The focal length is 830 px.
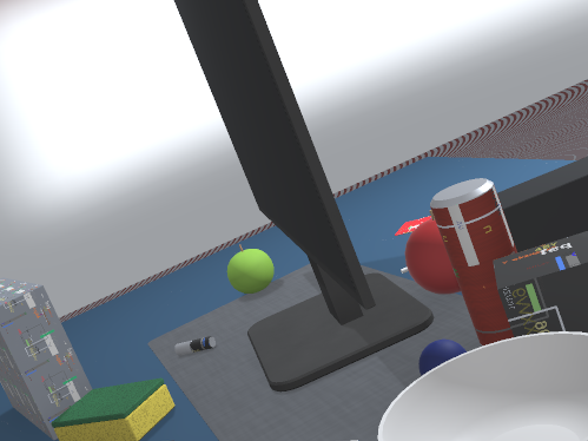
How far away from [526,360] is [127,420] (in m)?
0.392

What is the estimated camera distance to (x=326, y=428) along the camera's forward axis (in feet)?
2.161

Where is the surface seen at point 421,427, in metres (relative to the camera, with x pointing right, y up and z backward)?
(0.084, -0.137, -0.548)

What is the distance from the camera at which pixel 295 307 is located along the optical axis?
964 millimetres

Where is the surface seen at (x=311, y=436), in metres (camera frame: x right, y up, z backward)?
(0.014, -0.171, -0.655)

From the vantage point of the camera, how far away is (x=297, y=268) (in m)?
1.175

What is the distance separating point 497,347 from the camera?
57.5 centimetres

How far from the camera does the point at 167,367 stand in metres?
0.967

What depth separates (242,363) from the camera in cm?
88.0

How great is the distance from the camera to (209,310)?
1140 mm

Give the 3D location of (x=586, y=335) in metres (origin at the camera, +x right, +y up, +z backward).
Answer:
(0.190, -0.075, -0.535)

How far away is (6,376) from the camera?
38.43 inches

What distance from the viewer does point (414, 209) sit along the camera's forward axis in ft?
4.077
